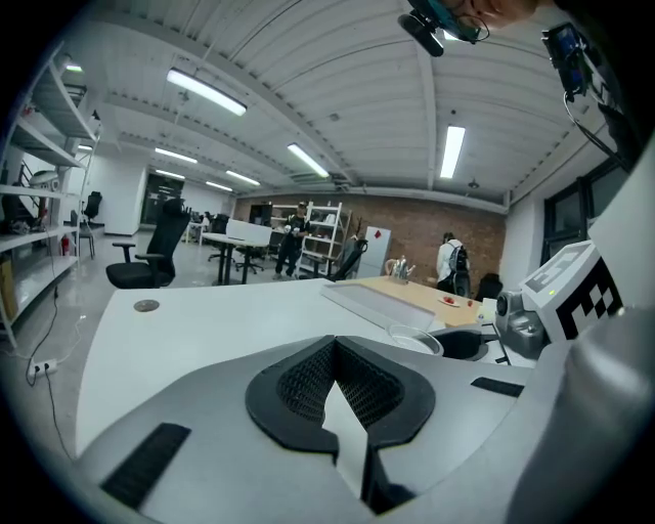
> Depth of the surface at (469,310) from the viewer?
75.5 cm.
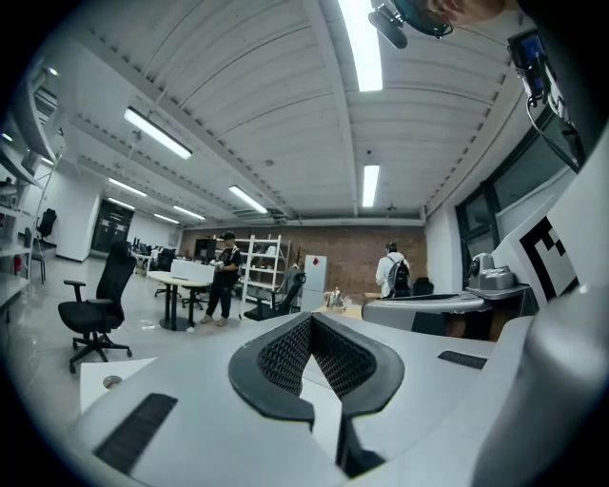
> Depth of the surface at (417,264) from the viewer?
316.7 cm.
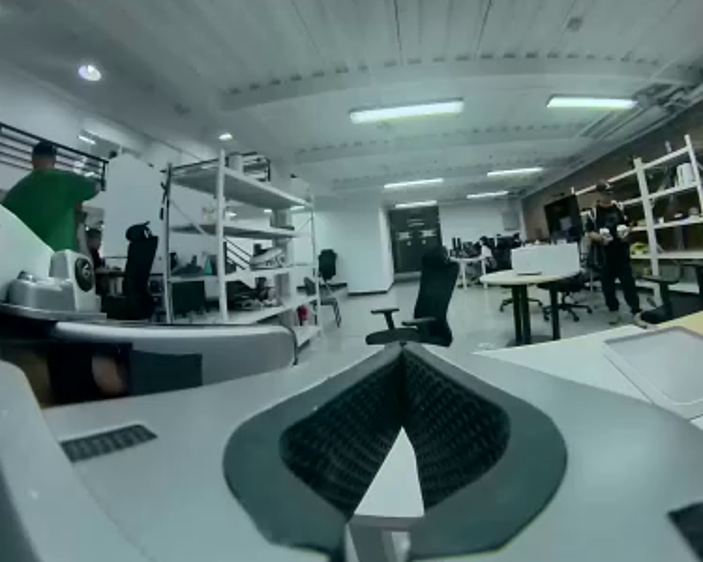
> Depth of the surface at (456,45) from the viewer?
178.5 cm.
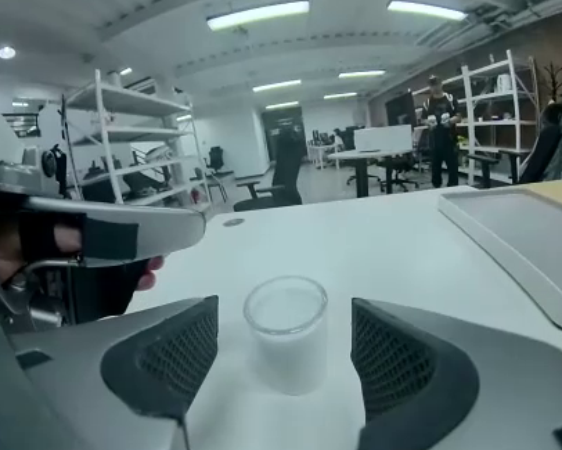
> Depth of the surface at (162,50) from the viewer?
237.0 cm.
